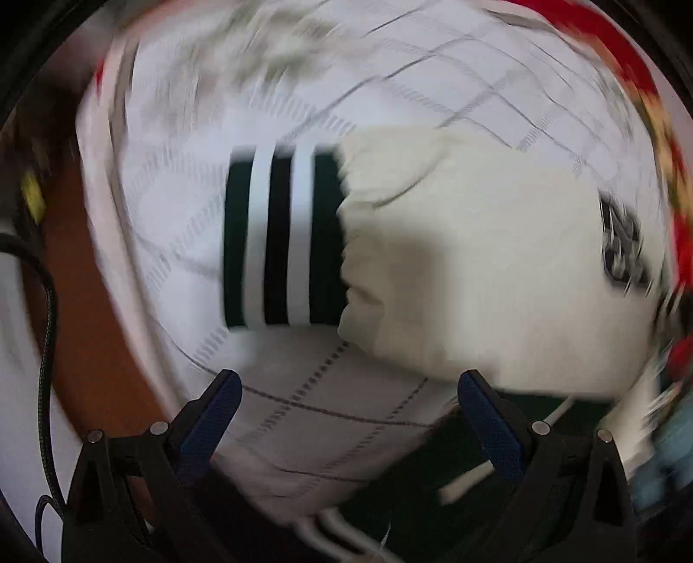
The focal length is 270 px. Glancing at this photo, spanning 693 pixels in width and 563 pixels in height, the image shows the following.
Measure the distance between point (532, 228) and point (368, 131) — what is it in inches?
6.22

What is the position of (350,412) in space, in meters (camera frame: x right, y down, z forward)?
(0.002, 0.086, 0.178)

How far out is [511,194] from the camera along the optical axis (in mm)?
183

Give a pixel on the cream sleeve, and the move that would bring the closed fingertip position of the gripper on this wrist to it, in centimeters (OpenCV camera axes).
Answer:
(476, 259), offset (9.3, -5.9, 4.4)

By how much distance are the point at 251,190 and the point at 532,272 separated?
22.6 centimetres

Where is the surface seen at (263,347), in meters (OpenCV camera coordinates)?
(-0.056, 0.036, 0.168)

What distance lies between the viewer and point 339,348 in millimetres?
172

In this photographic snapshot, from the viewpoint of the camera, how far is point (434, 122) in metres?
0.17

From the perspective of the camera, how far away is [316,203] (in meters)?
0.16

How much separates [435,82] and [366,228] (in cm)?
15.8

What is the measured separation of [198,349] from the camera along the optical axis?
16.5 centimetres

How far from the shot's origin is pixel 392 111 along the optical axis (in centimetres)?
16.8

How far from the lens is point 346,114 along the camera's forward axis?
0.16 meters

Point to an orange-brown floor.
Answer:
(87, 303)

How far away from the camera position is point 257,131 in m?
0.15

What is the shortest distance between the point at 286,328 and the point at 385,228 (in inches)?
3.59

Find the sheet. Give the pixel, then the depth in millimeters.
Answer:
(328, 411), 177 millimeters

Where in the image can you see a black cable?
(50, 337)
